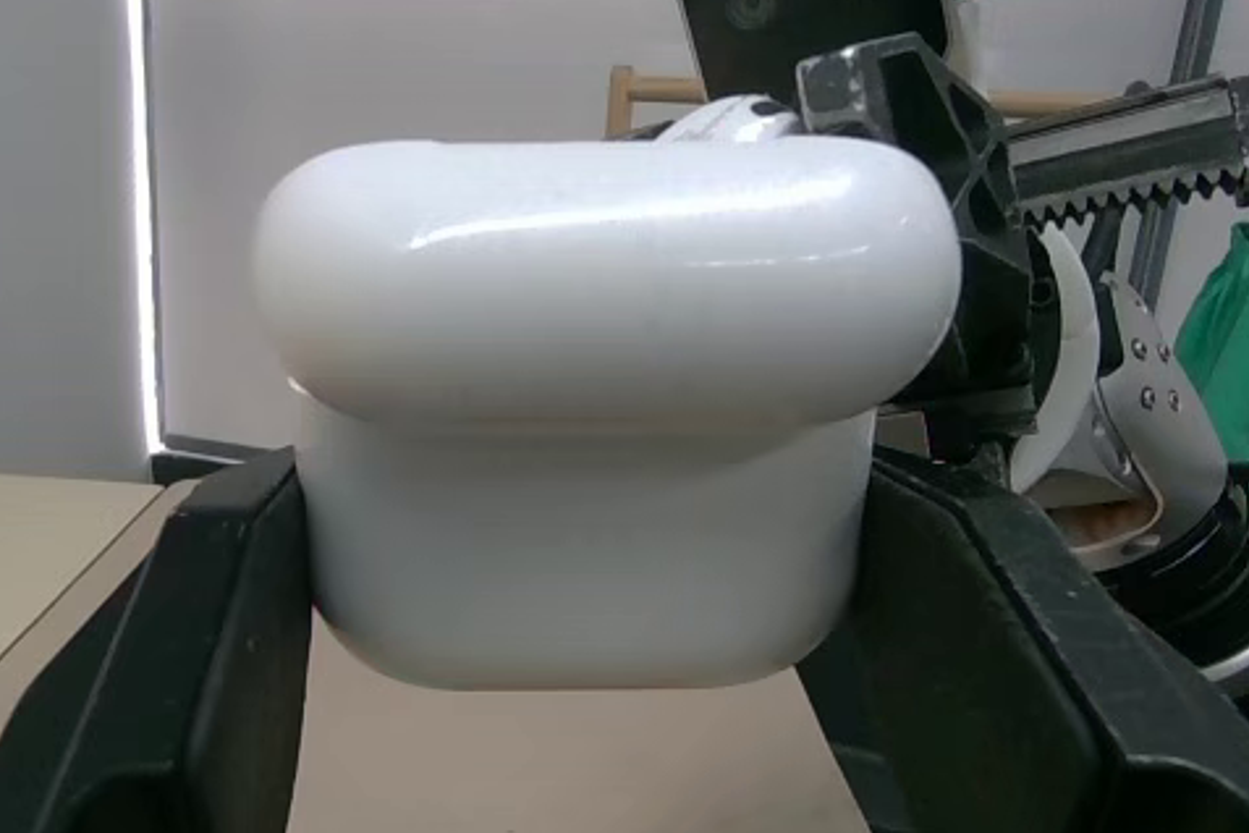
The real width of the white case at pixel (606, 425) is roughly 0.05 m.
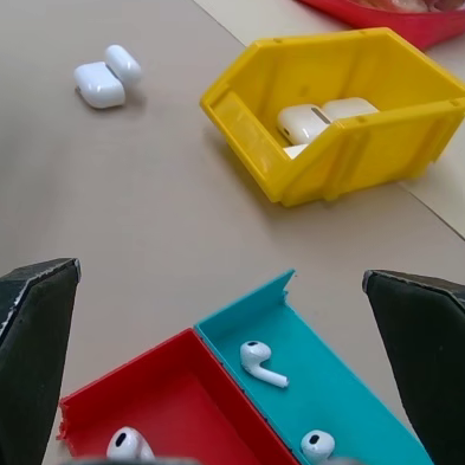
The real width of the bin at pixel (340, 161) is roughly 0.16 m.
